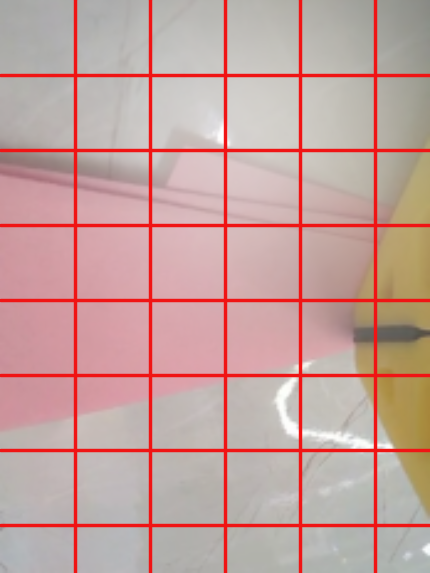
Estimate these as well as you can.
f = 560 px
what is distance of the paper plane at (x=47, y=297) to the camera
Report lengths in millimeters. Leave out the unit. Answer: 72
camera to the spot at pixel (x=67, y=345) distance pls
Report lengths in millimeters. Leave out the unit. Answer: 78
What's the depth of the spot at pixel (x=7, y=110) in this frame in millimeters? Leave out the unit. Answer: 60
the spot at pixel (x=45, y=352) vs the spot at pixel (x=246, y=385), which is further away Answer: spot at pixel (x=246, y=385)
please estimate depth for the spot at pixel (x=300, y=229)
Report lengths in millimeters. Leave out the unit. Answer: 77
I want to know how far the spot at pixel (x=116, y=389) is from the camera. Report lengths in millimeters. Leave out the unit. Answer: 87
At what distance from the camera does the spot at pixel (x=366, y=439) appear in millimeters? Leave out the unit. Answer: 122
